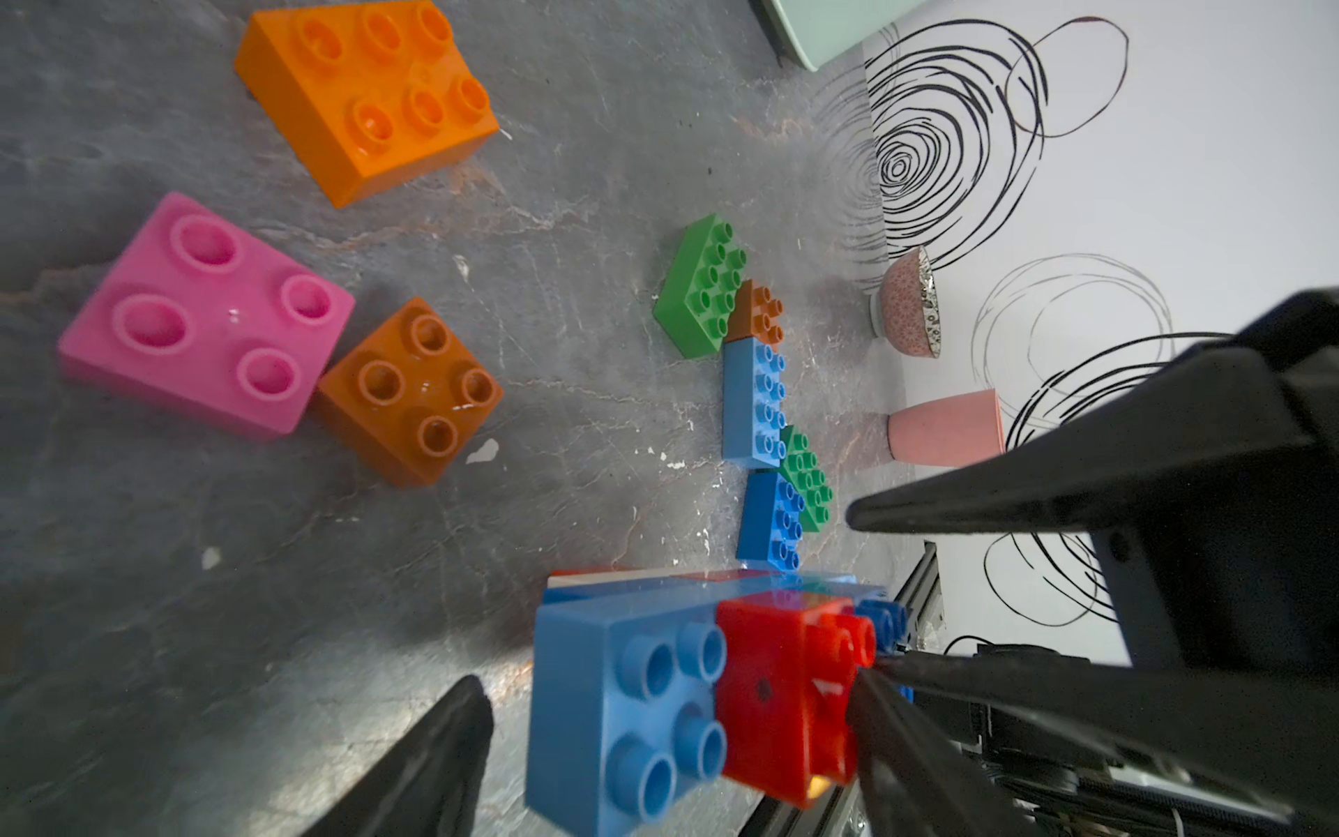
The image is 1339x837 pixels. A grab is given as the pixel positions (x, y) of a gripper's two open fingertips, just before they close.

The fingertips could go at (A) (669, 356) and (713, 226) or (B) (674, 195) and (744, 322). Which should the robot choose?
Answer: A

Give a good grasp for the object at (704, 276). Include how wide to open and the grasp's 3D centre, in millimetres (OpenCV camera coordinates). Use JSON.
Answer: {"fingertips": [[633, 255], [717, 393]], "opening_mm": 79, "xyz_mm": [7, -41, 223]}

